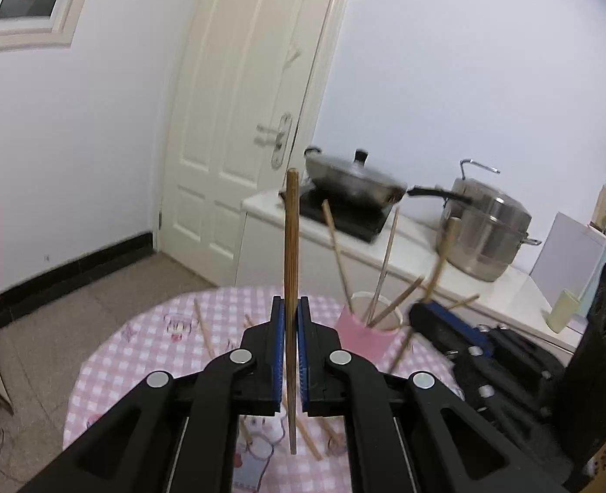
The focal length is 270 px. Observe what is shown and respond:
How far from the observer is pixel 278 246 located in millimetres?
672

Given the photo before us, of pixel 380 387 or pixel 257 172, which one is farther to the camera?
pixel 257 172

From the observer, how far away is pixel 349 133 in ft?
3.19

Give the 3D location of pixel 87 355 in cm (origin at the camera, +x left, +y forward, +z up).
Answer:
(91.9, 81.0, -48.5)

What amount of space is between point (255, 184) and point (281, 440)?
3.659ft

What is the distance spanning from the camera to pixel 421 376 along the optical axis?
69mm

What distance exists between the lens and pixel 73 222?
3.481ft

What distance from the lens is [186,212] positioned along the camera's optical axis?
1462 mm

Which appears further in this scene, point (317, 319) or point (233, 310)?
point (317, 319)

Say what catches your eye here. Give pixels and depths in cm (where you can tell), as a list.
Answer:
- steel pot (484,231): 57.8 cm
- lidded pan (354,179): 65.3 cm
- dark wooden chopstick (291,248)
- white door (241,122): 114.2 cm
- pink cup (365,333): 30.0 cm
- pink checked cloth (150,361): 28.1 cm

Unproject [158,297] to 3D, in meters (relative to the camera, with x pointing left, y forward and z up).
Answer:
(0.789, 1.304, -0.285)

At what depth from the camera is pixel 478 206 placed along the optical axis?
0.58 metres

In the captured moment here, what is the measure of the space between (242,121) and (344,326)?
1108mm

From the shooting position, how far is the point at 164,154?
4.591 ft

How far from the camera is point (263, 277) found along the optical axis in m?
0.72

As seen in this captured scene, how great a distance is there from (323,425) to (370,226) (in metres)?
0.48

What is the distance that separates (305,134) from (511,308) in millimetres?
964

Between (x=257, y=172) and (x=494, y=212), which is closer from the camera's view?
(x=494, y=212)
